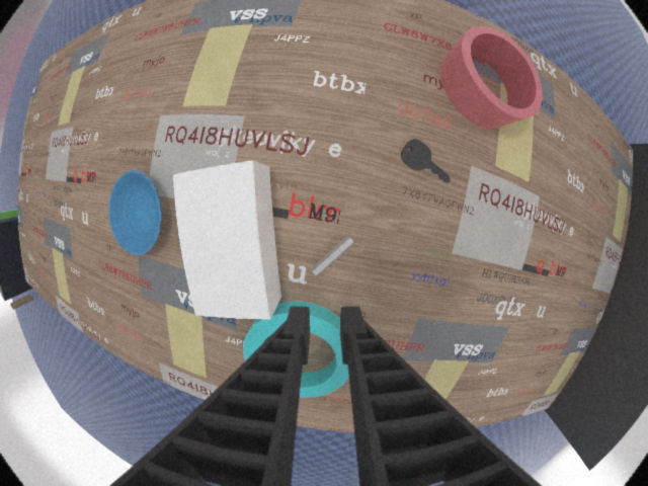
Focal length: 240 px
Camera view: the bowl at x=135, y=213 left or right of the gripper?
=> left
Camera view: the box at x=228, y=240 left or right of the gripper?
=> left
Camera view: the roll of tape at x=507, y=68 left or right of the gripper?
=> right
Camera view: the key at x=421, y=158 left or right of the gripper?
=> right
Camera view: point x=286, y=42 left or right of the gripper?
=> left
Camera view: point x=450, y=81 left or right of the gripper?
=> right
